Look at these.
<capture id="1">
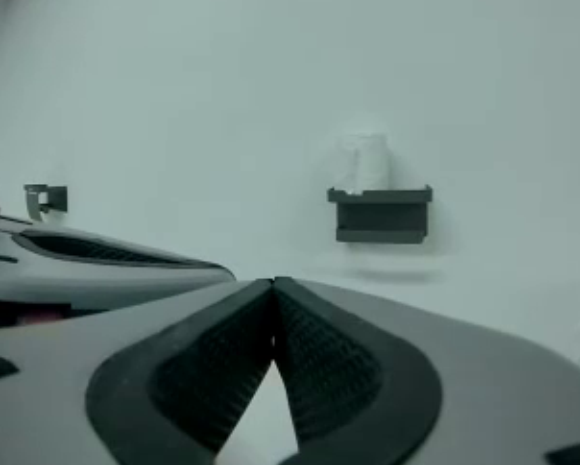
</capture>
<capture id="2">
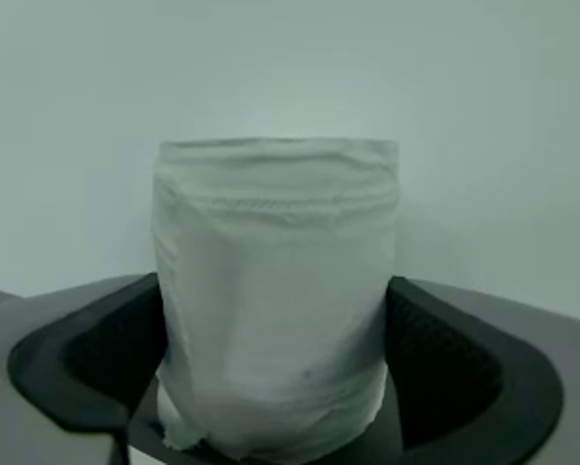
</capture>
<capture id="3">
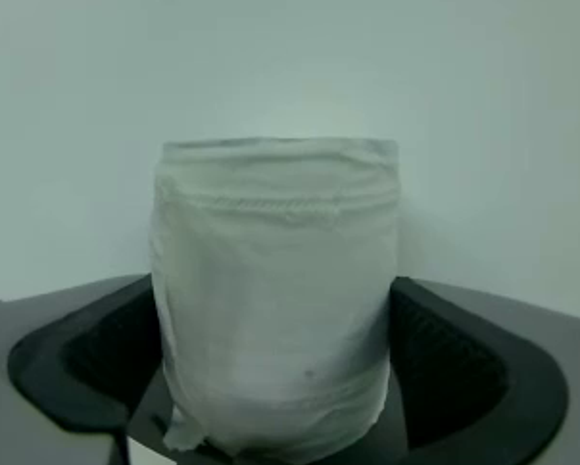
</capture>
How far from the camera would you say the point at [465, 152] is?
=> 13.7 cm
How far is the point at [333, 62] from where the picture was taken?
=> 14.4 cm
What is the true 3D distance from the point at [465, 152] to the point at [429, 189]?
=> 2.7 cm
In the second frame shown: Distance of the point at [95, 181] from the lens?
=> 20.2 cm
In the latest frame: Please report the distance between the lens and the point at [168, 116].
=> 17.2 cm
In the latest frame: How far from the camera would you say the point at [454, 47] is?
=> 12.4 cm
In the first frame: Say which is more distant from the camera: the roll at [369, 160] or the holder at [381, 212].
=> the holder
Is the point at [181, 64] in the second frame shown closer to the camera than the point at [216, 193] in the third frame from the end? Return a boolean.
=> true
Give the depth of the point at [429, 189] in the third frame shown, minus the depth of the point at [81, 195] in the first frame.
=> -73.9 cm
